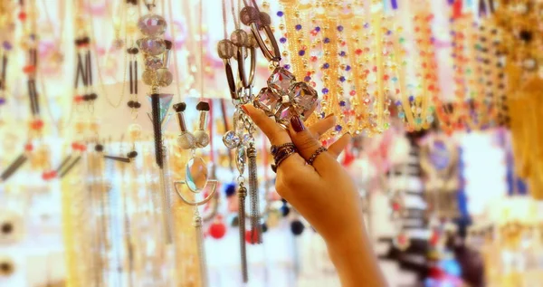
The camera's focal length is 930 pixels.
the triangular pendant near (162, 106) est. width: 2.0 centimeters
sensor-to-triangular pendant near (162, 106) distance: 90.4 centimeters
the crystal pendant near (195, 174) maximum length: 3.1 centimeters
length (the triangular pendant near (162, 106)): 3.0 centimeters
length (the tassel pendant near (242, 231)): 9.5 centimeters
